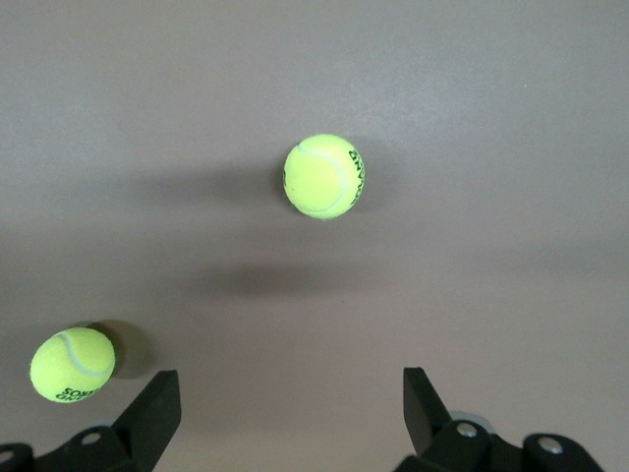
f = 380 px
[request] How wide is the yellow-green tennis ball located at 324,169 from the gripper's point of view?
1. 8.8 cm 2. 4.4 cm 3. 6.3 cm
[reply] 3. 6.3 cm
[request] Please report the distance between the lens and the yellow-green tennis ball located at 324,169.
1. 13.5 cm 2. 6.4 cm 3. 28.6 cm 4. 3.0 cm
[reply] 3. 28.6 cm
